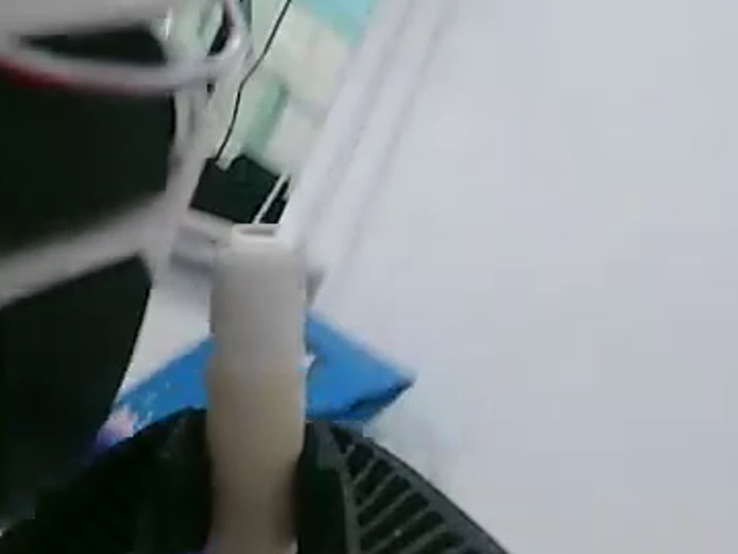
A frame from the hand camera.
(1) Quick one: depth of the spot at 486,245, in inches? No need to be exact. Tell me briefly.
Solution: The spot at 486,245 appears at a camera distance of 24in.
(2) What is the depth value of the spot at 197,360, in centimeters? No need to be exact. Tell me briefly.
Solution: Relative to the camera, the spot at 197,360 sits at a depth of 64cm.
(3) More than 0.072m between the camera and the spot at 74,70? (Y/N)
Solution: Y.
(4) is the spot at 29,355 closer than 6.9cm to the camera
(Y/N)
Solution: N.
